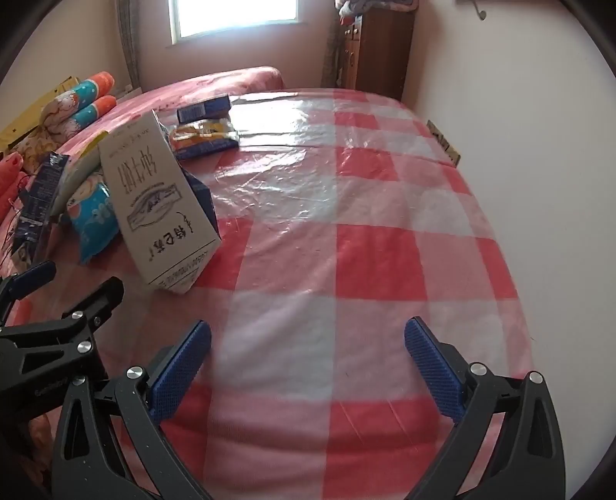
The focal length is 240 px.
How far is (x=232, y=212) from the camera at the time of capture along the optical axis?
0.16m

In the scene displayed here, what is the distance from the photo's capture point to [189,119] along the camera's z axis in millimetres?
233

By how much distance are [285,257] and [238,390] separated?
7.7cm

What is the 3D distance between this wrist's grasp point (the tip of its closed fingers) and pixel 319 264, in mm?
31

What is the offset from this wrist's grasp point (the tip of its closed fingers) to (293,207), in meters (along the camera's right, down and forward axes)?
(-0.012, -0.068, 0.030)

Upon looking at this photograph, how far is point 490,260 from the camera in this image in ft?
0.45

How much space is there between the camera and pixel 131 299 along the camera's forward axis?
11.4cm

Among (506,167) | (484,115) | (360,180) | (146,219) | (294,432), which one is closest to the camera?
(294,432)

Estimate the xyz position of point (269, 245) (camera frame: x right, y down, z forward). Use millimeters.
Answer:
(-24, -5, 140)

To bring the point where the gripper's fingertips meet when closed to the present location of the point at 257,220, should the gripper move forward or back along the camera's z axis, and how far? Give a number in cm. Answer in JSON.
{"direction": "forward", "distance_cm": 2.3}

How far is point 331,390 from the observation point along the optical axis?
93 mm

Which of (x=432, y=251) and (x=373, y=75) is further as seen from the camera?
(x=373, y=75)

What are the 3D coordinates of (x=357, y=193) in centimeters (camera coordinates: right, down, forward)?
(3.5, -4.5, 17.0)

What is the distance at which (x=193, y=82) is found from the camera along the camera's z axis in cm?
108.0

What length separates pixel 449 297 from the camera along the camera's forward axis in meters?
0.12

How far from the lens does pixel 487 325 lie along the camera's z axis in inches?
4.24

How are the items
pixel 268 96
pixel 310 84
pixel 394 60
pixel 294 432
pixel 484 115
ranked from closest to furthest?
pixel 294 432 → pixel 268 96 → pixel 484 115 → pixel 394 60 → pixel 310 84

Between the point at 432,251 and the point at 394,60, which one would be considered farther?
the point at 394,60

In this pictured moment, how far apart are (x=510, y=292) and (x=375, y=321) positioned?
10.7 cm

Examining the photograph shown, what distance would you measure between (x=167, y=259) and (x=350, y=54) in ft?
5.99

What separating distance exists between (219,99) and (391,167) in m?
0.22

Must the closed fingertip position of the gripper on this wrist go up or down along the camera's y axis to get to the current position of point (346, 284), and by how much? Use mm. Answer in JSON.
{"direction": "up", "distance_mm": 21}

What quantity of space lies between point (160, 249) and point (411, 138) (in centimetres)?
26.9

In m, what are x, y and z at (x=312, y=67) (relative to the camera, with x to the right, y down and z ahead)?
(0.027, -1.889, 1.851)

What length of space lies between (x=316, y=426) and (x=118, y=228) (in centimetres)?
18.7

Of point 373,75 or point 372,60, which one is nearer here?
point 372,60

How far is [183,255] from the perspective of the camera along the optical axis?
11.1cm
